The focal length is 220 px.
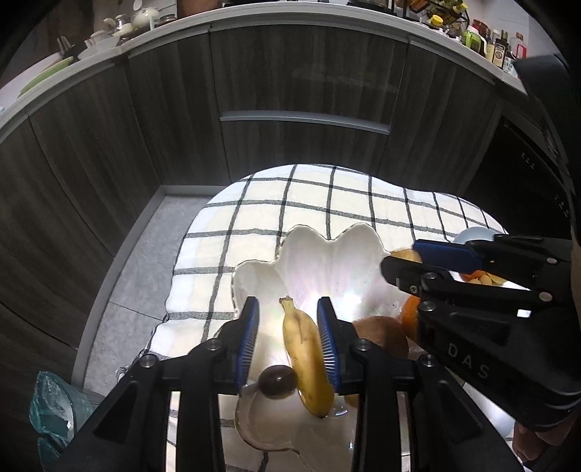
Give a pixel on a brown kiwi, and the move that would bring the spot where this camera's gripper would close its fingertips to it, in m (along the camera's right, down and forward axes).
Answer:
(381, 336), offset (0.067, 0.029, 0.010)

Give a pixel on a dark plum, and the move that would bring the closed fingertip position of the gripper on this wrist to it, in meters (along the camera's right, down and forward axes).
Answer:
(278, 379), offset (-0.007, 0.059, 0.007)

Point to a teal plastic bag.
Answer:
(55, 410)

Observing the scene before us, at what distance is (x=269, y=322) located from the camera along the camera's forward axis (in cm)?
18.1

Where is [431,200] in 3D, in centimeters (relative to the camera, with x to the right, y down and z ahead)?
(24.3, -7.9, 31.5)

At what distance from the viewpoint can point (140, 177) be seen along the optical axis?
0.78 m

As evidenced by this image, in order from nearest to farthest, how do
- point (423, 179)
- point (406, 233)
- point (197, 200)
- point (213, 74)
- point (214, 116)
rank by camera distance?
point (406, 233) → point (213, 74) → point (214, 116) → point (423, 179) → point (197, 200)

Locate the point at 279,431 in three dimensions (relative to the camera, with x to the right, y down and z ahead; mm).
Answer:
(-5, 113, 102)

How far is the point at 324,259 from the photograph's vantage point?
0.668 ft

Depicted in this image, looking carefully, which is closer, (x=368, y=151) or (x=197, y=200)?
(x=368, y=151)

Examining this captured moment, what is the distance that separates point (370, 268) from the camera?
0.20 metres

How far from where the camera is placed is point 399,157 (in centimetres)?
69.9

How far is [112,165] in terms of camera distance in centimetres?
60.0

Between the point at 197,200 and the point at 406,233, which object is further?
the point at 197,200

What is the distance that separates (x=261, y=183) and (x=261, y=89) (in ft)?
1.58

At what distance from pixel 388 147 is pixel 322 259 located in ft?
2.23

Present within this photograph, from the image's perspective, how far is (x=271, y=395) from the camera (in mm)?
135

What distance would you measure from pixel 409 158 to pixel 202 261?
78.8 cm

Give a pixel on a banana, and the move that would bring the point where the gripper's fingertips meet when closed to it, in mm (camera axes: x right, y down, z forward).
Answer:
(307, 356), offset (15, 47, 22)

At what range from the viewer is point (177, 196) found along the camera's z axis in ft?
3.36

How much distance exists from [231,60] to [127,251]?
843 mm

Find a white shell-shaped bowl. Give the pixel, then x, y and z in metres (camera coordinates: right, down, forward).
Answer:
[327,261], at (0.037, 0.014, 0.205)
